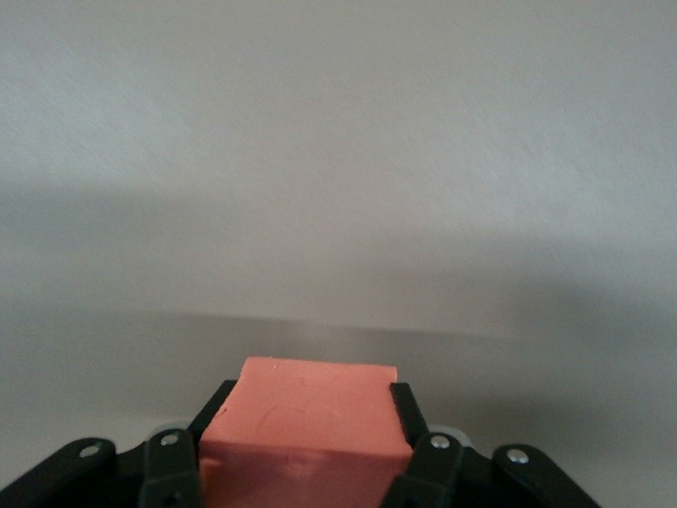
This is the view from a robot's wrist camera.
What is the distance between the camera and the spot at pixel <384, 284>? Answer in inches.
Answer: 10.0 inches
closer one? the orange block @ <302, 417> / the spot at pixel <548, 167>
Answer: the orange block @ <302, 417>
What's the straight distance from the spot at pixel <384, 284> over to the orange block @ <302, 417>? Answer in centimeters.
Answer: 13.9 centimeters
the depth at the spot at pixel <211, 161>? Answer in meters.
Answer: 0.236 meters
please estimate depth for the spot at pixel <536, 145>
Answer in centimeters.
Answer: 24.7 centimeters
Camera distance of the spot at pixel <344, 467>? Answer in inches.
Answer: 4.5 inches
